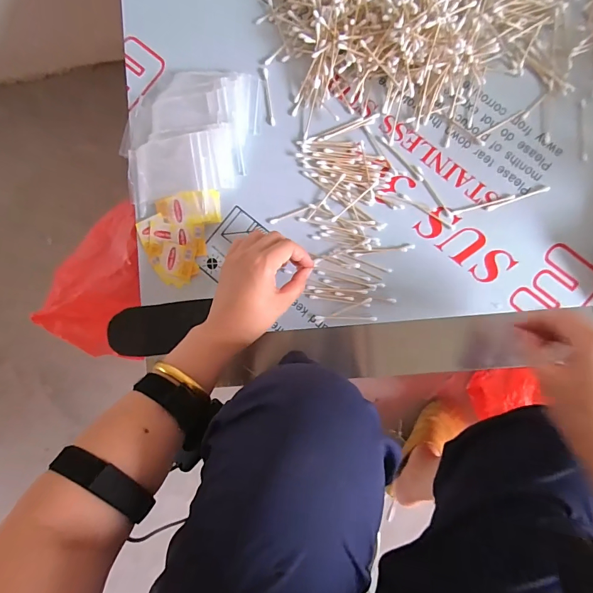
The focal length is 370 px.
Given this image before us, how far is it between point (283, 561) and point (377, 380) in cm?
68.1

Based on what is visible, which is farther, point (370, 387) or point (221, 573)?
point (370, 387)

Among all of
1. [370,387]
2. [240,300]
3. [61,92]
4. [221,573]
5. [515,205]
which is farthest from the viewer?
[61,92]

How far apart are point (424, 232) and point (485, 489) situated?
0.286 m

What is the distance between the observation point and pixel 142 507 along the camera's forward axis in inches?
12.21

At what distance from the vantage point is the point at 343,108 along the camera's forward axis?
17.98 inches

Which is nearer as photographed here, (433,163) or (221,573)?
(221,573)

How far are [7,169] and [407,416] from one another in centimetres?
127.9

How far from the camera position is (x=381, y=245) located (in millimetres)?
439

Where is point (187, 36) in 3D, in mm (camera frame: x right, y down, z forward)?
(-182, -435, 622)

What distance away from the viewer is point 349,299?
44.2 cm

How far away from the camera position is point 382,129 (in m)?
0.451

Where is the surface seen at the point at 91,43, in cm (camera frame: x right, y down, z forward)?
(-70.2, -86.8, 127.1)

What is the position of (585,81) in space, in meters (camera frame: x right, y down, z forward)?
(0.334, -0.248, 0.428)

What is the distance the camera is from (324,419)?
0.247m

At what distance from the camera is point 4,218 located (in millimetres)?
1068

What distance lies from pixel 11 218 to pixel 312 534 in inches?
48.87

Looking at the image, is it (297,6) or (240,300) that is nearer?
(240,300)

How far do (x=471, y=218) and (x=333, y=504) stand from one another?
1.151ft

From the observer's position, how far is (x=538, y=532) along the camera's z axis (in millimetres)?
344

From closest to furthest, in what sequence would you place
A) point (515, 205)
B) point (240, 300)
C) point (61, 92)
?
point (240, 300) → point (515, 205) → point (61, 92)

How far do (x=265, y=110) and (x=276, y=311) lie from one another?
0.875 feet

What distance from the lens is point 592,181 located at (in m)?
0.423
